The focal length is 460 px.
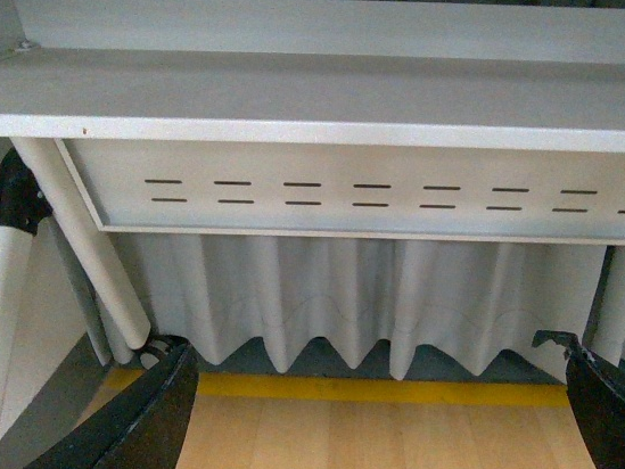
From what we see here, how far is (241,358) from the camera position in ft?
2.85

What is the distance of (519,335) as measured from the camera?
80.6 cm

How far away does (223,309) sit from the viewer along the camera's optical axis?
31.46 inches

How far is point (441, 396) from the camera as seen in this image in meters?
0.79

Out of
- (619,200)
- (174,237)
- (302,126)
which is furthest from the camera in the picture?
(174,237)

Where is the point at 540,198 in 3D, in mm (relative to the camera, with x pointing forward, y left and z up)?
(575, -294, 46)

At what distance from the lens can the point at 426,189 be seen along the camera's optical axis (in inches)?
22.73

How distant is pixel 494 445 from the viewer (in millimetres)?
708

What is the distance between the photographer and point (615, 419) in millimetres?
78

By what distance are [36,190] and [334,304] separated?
0.47m

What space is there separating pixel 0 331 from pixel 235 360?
42.1 cm

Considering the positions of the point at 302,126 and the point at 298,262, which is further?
the point at 298,262

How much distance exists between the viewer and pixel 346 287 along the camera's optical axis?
2.425 feet

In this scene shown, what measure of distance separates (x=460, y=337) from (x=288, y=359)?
31.5 cm

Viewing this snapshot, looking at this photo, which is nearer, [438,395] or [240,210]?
[240,210]

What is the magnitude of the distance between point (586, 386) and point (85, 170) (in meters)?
0.59

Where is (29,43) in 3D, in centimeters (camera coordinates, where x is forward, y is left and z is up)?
(59.4, 35.7, 24.0)
